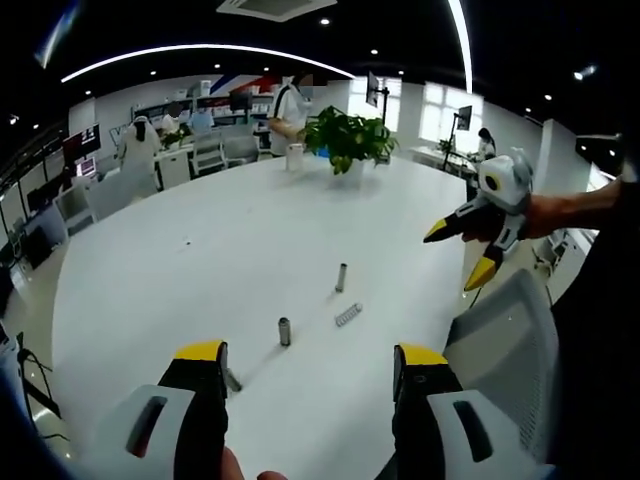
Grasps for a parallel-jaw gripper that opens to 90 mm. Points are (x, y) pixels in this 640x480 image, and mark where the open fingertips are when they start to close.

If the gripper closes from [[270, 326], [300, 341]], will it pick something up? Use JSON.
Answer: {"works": true}

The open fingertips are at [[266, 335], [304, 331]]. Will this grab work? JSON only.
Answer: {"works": true}

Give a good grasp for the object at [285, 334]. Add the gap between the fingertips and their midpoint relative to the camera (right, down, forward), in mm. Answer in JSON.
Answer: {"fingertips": [[276, 326], [293, 340]], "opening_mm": 32, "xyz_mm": [-40, 114, 268]}

